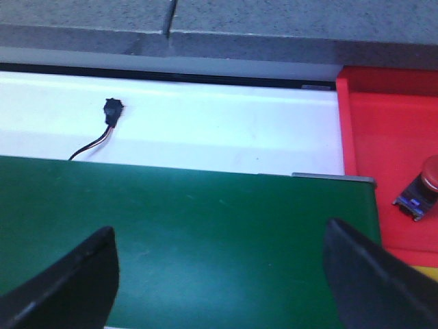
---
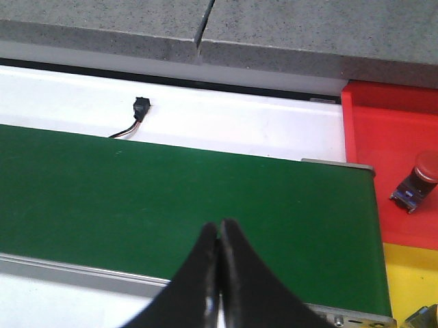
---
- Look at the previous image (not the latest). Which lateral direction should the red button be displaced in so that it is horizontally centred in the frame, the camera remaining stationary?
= left
